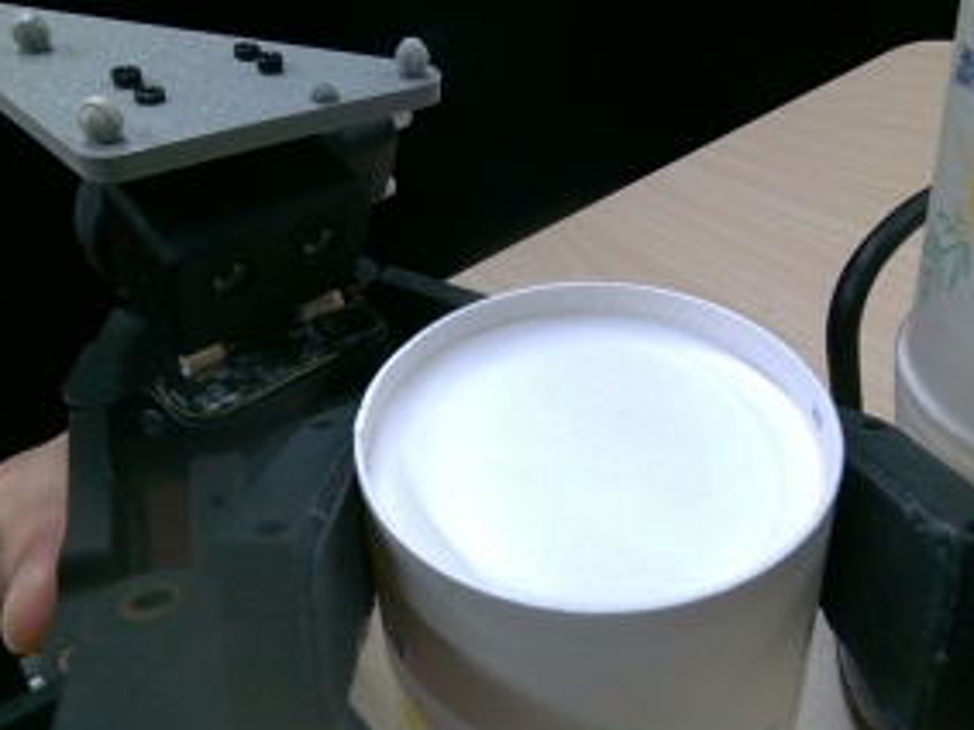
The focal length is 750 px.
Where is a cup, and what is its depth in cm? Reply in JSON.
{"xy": [600, 435], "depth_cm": 8.5}
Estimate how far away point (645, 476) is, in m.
0.081
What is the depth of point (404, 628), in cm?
8.2
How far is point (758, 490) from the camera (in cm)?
8.0
